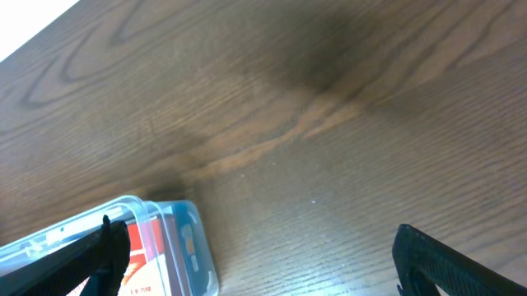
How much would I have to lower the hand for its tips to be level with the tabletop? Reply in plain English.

The tips are 0.179 m up.

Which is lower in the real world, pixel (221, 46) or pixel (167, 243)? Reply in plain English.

It's pixel (221, 46).

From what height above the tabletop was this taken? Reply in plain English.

It's 0.272 m up.

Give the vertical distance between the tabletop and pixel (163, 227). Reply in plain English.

Its height is 0.057 m.

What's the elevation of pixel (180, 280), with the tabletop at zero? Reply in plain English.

Its height is 0.046 m.

